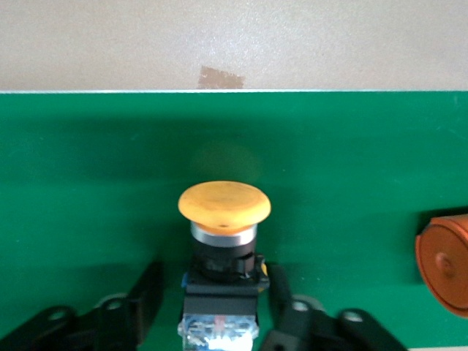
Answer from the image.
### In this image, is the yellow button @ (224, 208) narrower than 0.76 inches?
no

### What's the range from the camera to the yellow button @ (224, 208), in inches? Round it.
4 inches

